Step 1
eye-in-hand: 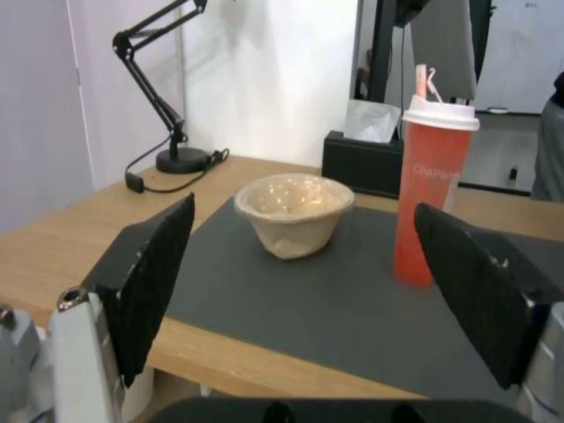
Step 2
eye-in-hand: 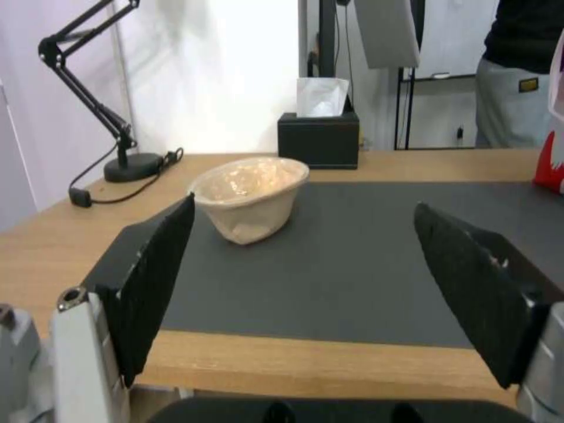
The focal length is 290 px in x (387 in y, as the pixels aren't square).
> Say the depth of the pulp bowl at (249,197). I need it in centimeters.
Roughly 37.7 cm
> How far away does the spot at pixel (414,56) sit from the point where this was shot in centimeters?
Roughly 165.3 cm
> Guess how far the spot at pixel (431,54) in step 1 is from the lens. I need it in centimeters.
Roughly 174.1 cm
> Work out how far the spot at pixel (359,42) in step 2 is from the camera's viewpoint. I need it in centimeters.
Roughly 268.9 cm
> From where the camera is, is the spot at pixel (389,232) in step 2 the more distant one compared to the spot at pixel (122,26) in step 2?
No
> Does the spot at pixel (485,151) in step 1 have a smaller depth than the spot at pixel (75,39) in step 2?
No
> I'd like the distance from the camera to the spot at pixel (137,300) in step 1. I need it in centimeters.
Roughly 8.2 cm
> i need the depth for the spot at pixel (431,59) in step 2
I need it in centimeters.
Roughly 252.9 cm
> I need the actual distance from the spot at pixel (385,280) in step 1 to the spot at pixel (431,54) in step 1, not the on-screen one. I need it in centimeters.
Roughly 174.7 cm
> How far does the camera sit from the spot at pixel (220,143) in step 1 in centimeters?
Roughly 95.7 cm
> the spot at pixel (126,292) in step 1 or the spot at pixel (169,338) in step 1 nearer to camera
The spot at pixel (126,292) in step 1
